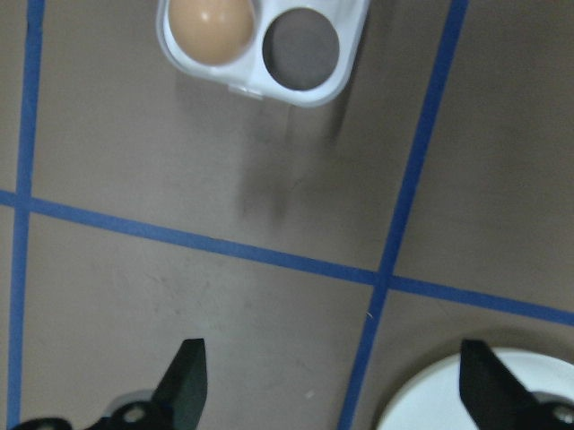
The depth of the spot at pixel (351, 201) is 27 centimeters.
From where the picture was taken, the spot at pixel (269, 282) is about 28 centimeters away.
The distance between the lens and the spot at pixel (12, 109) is 26 centimeters.
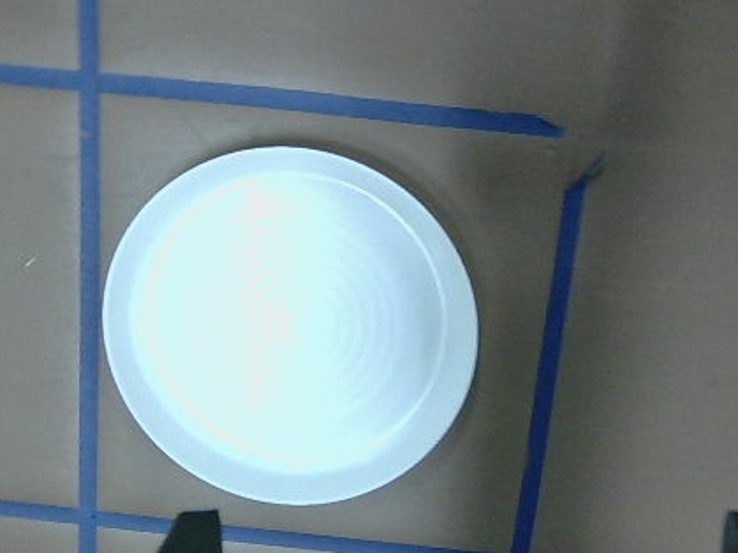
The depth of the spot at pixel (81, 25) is 39 centimeters.
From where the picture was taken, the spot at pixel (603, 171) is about 39 centimeters away.
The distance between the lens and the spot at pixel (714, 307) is 40 centimeters.
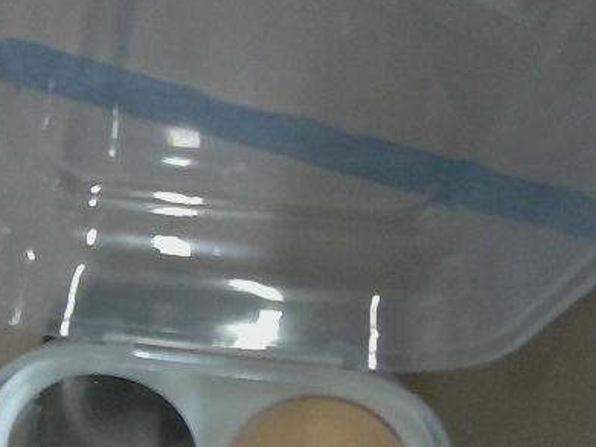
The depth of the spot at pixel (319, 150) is 17 centimeters.
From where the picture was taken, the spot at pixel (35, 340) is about 17 centimeters away.
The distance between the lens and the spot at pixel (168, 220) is 17 centimeters.
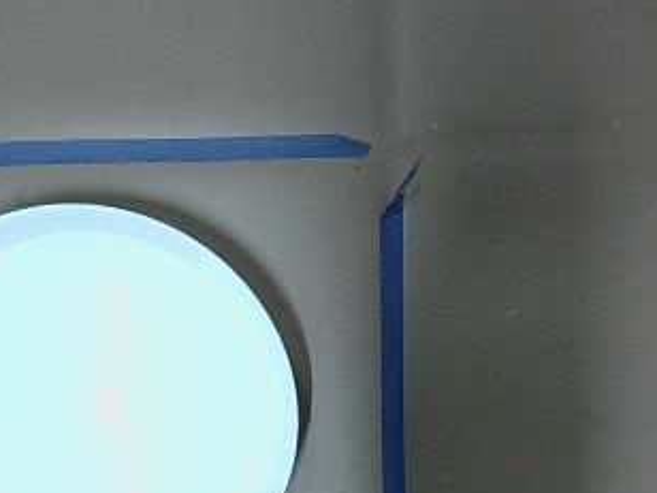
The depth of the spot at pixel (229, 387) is 42 centimeters.
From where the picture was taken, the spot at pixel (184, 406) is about 43 centimeters away.
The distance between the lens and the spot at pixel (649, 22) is 40 centimeters.
